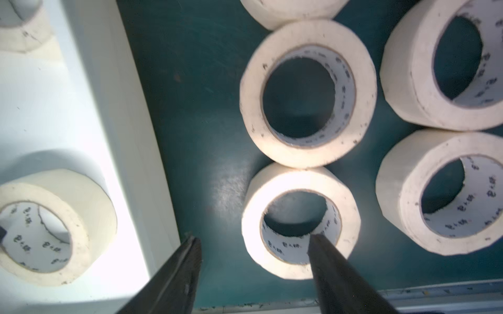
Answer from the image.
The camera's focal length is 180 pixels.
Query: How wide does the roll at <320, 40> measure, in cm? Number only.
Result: 11.5
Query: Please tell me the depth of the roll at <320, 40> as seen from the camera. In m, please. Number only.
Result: 0.142
